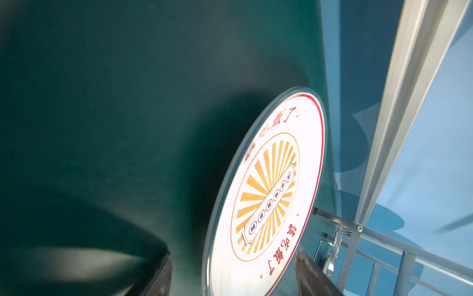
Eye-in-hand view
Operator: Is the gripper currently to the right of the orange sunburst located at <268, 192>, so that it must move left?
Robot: no
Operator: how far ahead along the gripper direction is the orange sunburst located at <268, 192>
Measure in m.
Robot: 0.069
